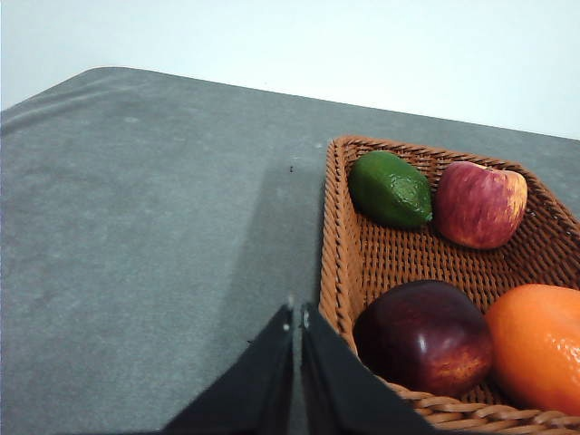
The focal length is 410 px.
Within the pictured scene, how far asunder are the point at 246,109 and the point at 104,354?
45.6 centimetres

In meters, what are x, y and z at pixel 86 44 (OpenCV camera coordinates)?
(-0.360, -0.288, 0.692)

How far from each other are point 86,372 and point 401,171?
0.887 feet

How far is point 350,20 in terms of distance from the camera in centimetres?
64.6

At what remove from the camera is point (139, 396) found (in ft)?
0.720

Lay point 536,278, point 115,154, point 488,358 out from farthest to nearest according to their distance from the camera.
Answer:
point 115,154
point 536,278
point 488,358

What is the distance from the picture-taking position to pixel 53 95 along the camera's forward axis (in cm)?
55.5

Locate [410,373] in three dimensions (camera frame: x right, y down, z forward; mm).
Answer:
(51, 74, 194)

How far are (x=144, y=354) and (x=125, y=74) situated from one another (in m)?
0.572

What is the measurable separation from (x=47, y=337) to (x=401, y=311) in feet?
0.663

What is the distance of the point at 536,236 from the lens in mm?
341

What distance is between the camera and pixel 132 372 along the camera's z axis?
231 mm

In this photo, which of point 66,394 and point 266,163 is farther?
point 266,163

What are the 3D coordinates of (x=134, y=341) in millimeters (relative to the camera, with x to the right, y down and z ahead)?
(-100, 75, 248)

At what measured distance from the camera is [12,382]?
0.703 feet

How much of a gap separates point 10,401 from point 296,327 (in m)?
0.155

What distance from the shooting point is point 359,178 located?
1.200 ft

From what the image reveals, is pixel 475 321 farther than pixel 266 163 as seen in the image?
No

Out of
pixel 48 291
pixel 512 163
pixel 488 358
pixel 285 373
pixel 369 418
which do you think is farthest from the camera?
pixel 512 163

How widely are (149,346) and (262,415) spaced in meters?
0.198

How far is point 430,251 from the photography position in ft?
1.152

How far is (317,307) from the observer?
11.55 inches

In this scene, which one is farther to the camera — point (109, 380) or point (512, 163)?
point (512, 163)
